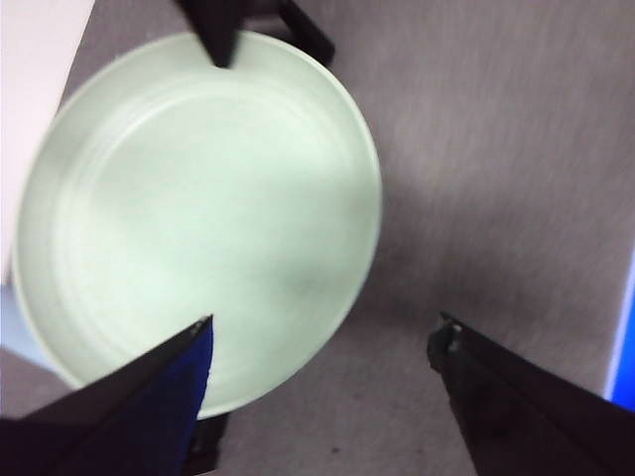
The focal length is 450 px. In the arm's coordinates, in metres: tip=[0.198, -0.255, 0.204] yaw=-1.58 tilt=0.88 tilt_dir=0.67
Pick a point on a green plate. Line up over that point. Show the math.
Green plate: at (198, 218)
Spot straight below the gripper: (524, 360)
Gap right in the image ≈ -0.130 m
Gap up in the image ≈ 0.078 m
Image right, in the arm's axes = (cos(yaw), sin(yaw)) = (cos(-1.58), sin(-1.58)) = (-0.009, -1.000)
Image up, in the arm's axes = (-sin(yaw), cos(yaw)) = (1.000, -0.009)
Move = gap right × image right + gap up × image up = -0.130 × (-0.009, -1.000) + 0.078 × (1.000, -0.009) = (0.079, 0.129) m
Target = tip + move = (0.198, -0.255) + (0.079, 0.129) = (0.277, -0.126) m
Distance to move = √(0.079² + 0.129²) = 0.151 m
Lined up before the move (within 0.02 m)? 0.151 ≥ 0.02, so no
